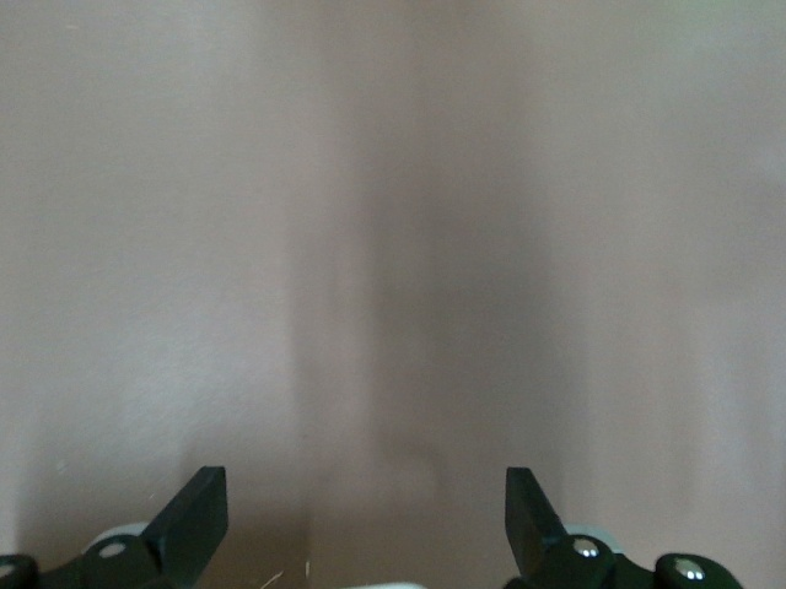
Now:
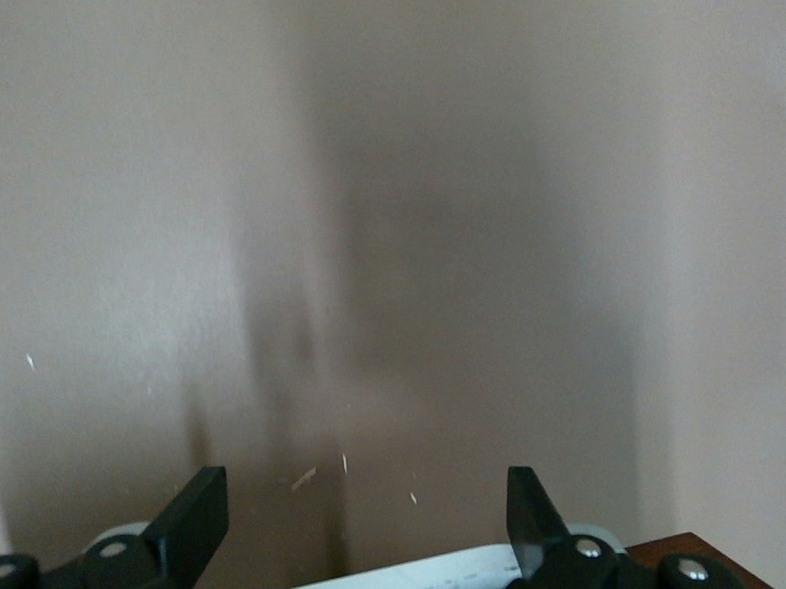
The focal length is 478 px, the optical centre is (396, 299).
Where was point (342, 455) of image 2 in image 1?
[306, 561]
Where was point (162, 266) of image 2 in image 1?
[180, 394]
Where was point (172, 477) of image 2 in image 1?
hidden
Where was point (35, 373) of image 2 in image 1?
[67, 474]
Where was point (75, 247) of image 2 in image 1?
[116, 375]
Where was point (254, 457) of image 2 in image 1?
[233, 557]
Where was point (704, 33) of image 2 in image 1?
[616, 235]
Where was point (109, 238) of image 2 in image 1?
[143, 370]
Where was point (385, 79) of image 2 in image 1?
[367, 260]
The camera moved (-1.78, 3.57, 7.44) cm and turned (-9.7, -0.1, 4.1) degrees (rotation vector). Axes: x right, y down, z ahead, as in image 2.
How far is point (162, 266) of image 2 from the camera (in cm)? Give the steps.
In image 1: (180, 394)
Lens distortion: small
Corrected for the turn = (180, 394) rotated by (9.7, 0.1, -4.1) degrees = (190, 327)
Parallax in y = 327 - 266 = 61 px
Pixels from centre = 327 - 299 = 28 px
Depth = (focal length * move down - pixels from centre * move ahead) / parallax = (478 * 3.57 - 28 * 7.44) / 61 = (1706.46 - 208.32) / 61 = 1498.14 / 61 = 24.6 cm
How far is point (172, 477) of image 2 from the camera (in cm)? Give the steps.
In image 1: hidden, so can't triangulate
Depth by eye ≈ 25.2 cm
